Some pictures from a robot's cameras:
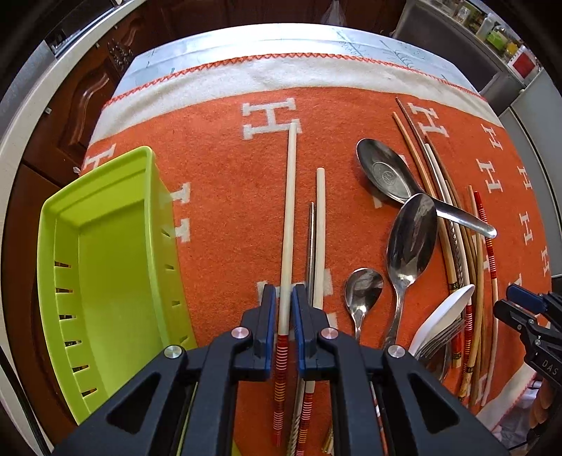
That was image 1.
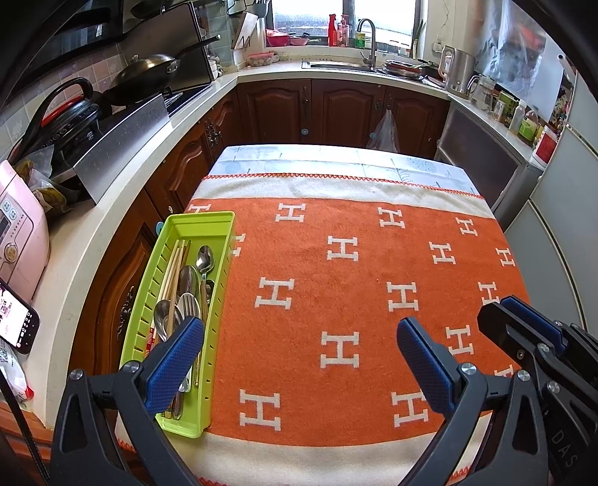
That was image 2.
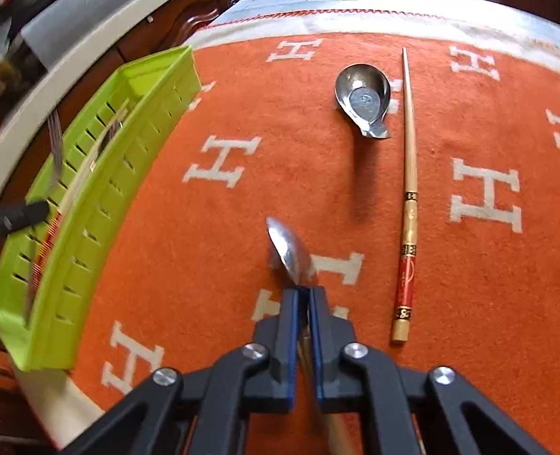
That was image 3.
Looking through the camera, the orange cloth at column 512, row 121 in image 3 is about 0.145m away.
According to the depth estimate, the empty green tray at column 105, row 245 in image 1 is 0.115m from the camera.
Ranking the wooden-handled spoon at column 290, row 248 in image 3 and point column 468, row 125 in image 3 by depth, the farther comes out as point column 468, row 125 in image 3.
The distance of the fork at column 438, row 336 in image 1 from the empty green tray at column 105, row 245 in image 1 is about 0.229m.
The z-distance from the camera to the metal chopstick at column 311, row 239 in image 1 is 0.122m.
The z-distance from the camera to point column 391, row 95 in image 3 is 0.183m.
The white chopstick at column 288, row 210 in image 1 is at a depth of 0.121m.
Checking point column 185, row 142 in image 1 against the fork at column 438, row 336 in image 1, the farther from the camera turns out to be point column 185, row 142 in image 1.
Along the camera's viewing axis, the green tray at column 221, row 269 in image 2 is 0.268m out.
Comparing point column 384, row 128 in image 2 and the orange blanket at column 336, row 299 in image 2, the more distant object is point column 384, row 128 in image 2.
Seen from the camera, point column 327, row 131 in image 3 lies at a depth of 0.181m.
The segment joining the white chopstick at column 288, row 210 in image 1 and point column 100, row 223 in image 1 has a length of 0.137m.
